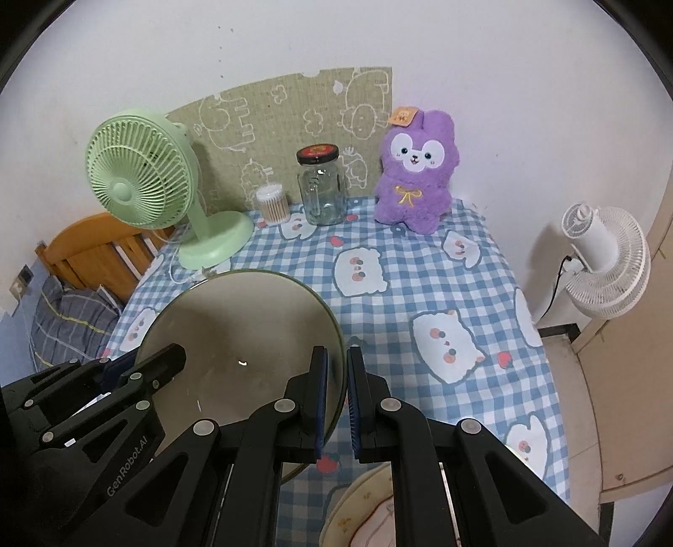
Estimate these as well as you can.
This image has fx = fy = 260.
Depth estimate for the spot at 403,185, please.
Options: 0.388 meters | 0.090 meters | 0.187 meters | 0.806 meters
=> 0.388 meters
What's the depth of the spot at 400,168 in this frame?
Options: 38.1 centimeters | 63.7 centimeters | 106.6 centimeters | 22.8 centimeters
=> 38.1 centimeters
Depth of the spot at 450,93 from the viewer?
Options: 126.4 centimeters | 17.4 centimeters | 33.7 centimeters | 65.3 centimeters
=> 33.7 centimeters
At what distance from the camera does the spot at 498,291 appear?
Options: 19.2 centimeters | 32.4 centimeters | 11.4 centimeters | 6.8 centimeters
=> 32.4 centimeters
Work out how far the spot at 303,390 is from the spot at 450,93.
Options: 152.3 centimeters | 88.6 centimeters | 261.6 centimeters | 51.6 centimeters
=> 51.6 centimeters
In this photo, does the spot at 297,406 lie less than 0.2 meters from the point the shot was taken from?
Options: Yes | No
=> Yes
